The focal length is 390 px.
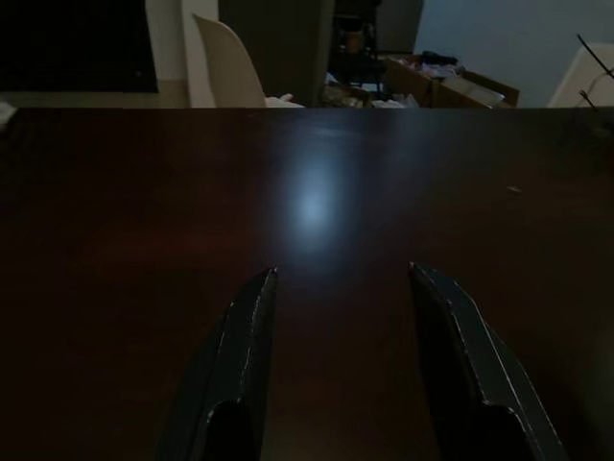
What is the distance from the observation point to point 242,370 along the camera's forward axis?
7.1 cm

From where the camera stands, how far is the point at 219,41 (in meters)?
1.016

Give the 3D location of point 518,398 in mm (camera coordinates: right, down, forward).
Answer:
(35, 28, 67)

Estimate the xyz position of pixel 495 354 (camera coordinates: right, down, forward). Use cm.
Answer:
(3.4, 2.3, 7.4)

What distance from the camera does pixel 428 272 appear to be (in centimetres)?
10.1

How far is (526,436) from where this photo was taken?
0.207 feet

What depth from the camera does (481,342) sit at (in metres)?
0.076

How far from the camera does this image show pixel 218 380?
0.228 feet

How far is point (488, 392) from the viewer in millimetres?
67

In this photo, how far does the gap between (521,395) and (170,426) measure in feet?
0.195

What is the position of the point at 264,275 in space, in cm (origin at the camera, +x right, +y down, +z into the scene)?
(-1.3, 1.1, 10.3)

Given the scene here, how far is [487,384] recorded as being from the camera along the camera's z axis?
0.069m

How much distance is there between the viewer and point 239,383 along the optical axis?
68mm

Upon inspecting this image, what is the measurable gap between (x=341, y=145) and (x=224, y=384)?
18.19 inches
